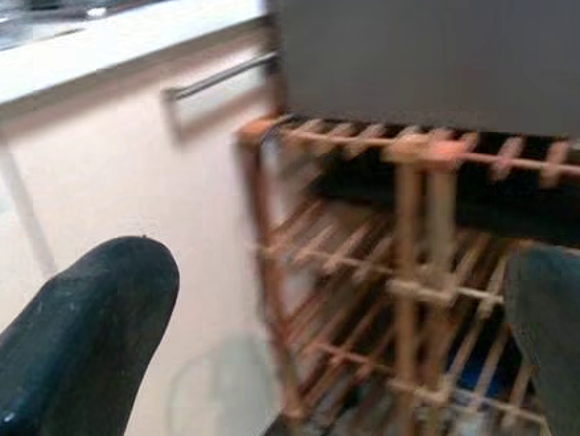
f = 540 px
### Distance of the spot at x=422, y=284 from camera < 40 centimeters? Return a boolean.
False

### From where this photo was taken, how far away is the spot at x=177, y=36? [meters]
Its depth is about 0.579 meters.

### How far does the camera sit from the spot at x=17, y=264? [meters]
Maybe 0.472 meters.

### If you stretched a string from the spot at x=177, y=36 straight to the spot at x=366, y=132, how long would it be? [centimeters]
It comes to 24.7 centimeters.

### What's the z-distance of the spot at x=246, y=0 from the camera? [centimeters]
Estimated at 66.4 centimeters.

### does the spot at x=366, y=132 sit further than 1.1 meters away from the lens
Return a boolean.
False

